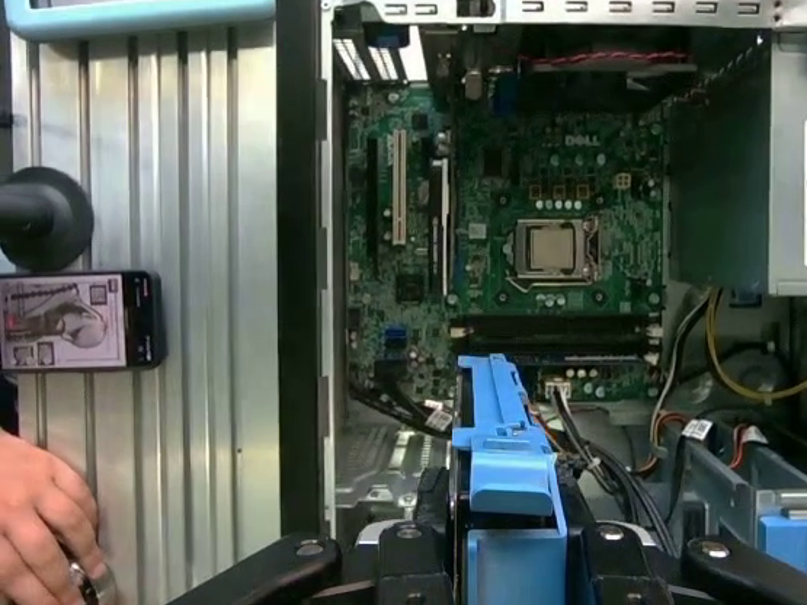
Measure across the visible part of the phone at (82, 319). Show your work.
Physical size ≈ 7.7 cm
Endpoints: (82, 274), (82, 371)
Apparent size = 371 - 274 = 97 px
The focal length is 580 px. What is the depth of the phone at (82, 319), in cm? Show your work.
Depth = focal length · physical size / apparent size = 580 · 7.7 / 97 = 46.0 cm
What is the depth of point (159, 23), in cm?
42.4
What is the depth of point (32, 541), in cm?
41.7
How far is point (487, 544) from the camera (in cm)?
11.9
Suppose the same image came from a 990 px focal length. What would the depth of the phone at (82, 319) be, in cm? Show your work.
Depth = focal length · physical size / apparent size = 990 · 7.7 / 97 = 78.6 cm
